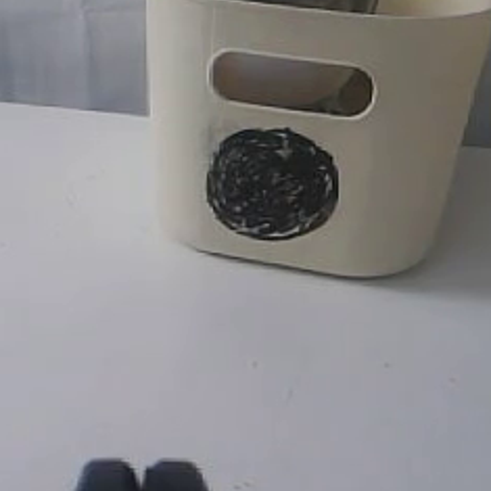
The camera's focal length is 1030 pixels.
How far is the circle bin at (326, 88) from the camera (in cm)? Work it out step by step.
Actual size ~ 18.0 cm
Opposite edges: (149, 75), (472, 101)
Apparent size = sqrt((472 - 149)**2 + (101 - 75)**2) = 324 px
Depth = focal length * actual size / apparent size = 1030 * 18.0 / 324 = 57.2 cm
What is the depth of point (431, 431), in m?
0.470
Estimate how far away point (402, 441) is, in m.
0.461
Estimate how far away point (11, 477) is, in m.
0.428
